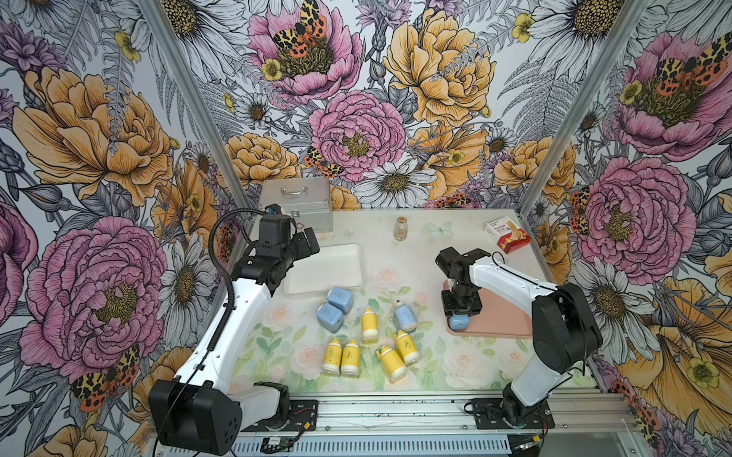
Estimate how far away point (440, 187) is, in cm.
119.1
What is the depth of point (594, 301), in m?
0.89
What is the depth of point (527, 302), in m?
0.52
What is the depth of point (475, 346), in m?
0.88
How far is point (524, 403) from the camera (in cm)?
63.5
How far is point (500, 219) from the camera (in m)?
1.15
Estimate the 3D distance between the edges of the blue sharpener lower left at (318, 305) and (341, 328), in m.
0.10
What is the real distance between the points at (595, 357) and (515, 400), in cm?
41.6
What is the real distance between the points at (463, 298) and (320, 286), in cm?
47.8
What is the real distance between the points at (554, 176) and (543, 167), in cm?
5.2
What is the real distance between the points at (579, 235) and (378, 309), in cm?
70.0
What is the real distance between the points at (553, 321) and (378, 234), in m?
0.76
